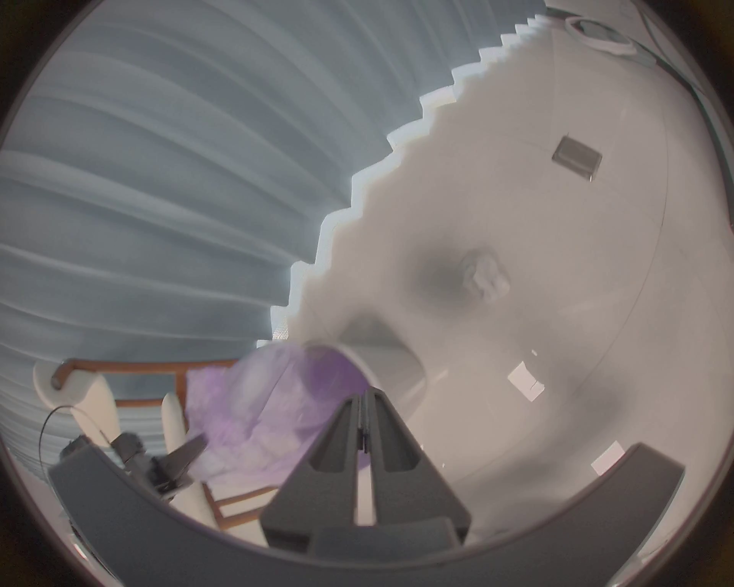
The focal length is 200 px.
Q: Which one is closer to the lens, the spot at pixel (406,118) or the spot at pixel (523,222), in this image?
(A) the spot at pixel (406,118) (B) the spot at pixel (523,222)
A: B
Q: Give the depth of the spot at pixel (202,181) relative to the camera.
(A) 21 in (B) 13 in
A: B
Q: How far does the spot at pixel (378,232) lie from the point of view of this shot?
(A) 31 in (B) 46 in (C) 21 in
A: C
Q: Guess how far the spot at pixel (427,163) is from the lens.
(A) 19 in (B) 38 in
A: A
